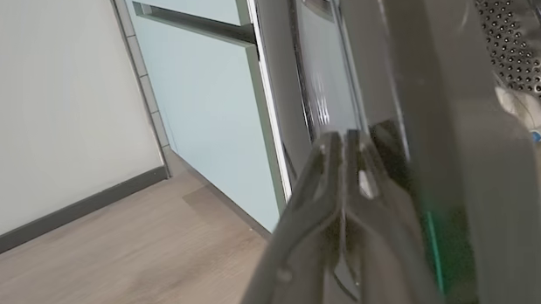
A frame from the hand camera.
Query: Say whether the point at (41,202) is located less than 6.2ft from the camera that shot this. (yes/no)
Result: yes
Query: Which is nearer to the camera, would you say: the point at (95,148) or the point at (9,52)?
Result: point at (9,52)
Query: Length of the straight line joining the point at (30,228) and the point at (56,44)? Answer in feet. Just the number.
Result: 1.7
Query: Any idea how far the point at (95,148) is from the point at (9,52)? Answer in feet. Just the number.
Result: 1.1
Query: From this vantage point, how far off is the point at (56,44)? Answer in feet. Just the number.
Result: 4.1
